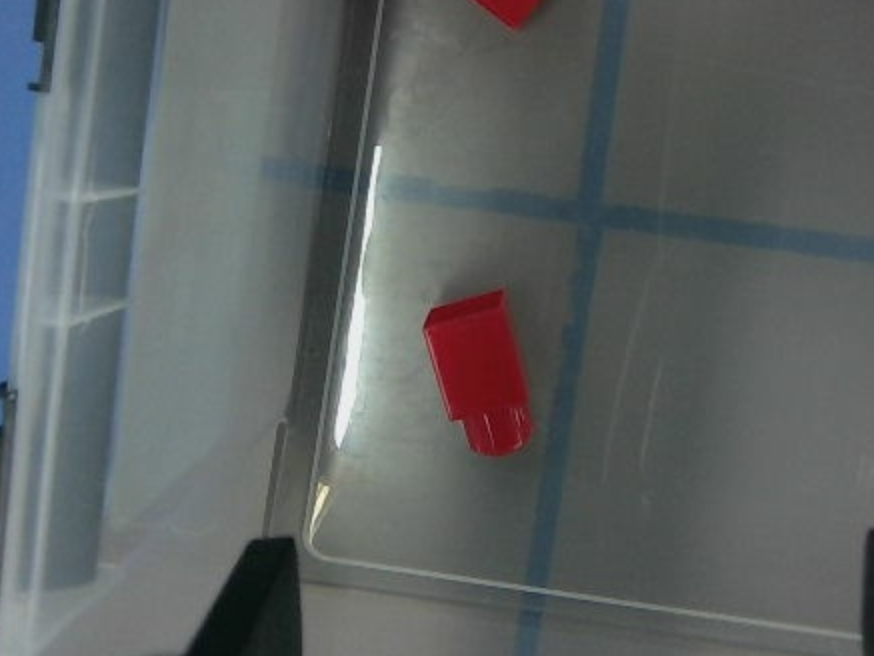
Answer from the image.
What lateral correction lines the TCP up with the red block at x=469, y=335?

3 centimetres to the left to line up with the red block at x=469, y=335.

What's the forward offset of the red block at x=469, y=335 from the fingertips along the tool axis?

Roughly 18 centimetres ahead of the tips.

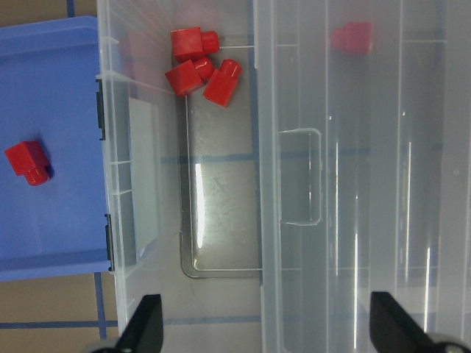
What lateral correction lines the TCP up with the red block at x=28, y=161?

29 centimetres to the left to line up with the red block at x=28, y=161.

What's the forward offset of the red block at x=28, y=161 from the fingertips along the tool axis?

Roughly 29 centimetres ahead of the tips.

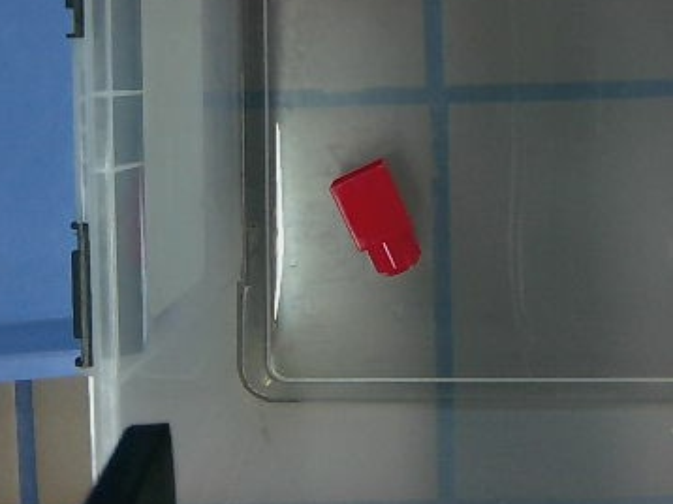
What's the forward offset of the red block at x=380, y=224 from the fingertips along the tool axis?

Roughly 28 centimetres ahead of the tips.

